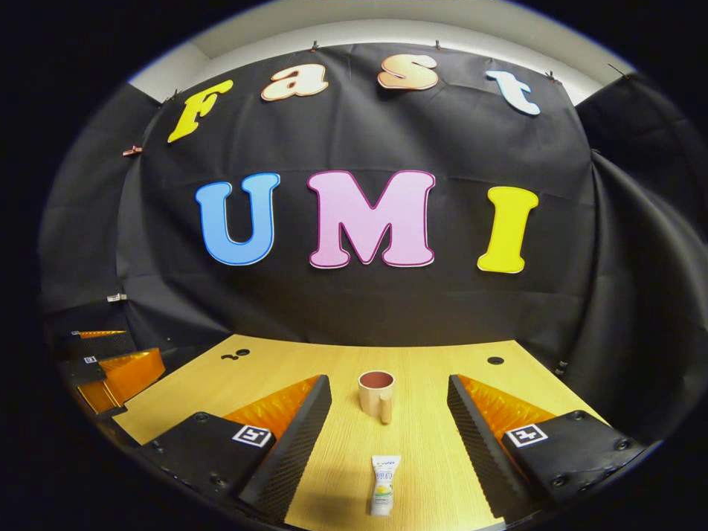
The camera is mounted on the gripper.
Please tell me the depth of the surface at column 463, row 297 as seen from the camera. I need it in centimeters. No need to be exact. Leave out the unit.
67

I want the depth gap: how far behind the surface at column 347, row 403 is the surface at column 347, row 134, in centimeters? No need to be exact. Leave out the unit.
12

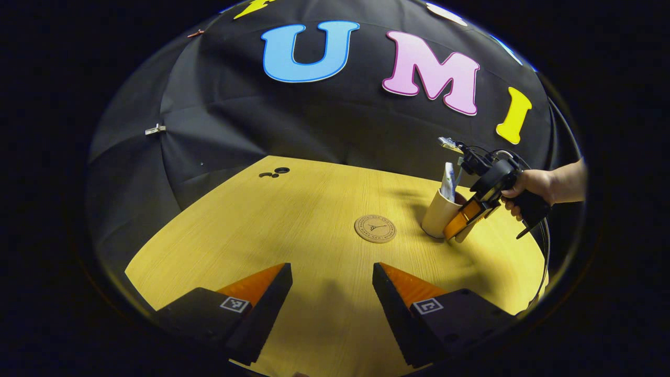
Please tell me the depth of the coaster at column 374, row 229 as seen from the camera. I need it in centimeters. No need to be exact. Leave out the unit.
33

